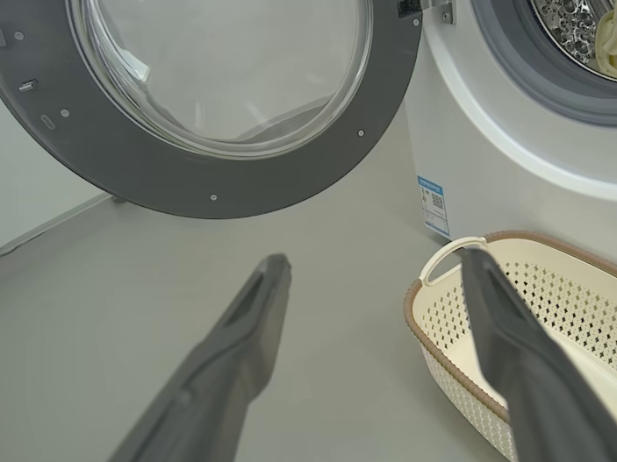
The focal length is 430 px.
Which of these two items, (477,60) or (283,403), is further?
(283,403)

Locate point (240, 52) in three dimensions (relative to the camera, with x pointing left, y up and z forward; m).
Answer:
(0.072, 0.188, 0.462)

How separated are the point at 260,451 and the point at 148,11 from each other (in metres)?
0.521

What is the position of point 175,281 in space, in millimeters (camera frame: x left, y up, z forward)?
(266, -102, 941)

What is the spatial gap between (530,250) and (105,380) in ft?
2.269

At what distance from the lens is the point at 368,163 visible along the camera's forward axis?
1.111 metres

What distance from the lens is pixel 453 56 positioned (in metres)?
0.549

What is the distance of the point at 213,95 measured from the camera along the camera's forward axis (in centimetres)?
47.8

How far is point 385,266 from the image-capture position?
78.8 centimetres

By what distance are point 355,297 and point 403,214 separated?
242 mm

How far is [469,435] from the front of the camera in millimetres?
509

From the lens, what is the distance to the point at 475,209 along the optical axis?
25.94 inches

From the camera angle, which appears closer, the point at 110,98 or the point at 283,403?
the point at 110,98

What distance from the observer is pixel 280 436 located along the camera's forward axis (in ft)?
1.934

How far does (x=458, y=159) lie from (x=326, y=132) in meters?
0.220

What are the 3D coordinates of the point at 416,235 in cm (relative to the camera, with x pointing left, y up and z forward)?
(-21.0, -0.9, 83.2)

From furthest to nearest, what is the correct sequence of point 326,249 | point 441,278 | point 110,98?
point 326,249, point 441,278, point 110,98

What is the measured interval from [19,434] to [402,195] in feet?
2.581

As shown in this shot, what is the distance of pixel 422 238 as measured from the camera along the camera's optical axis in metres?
0.822

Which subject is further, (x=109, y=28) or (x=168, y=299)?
(x=168, y=299)

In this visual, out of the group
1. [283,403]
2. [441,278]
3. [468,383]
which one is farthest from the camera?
[283,403]

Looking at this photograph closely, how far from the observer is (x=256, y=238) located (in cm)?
98.1

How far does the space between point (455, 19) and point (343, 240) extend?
0.484 m
